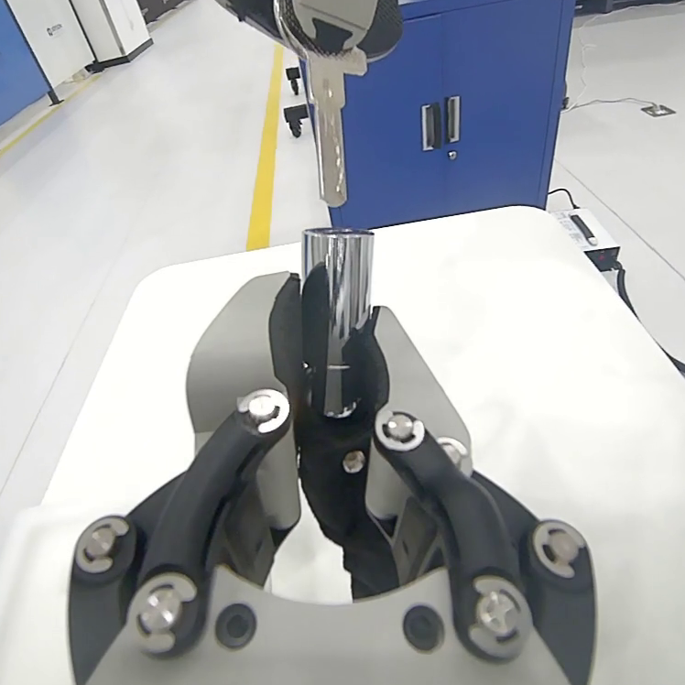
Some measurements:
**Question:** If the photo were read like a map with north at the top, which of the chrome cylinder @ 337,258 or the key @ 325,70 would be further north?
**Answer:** The key.

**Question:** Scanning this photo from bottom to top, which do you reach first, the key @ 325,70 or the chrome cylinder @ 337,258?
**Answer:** The chrome cylinder.

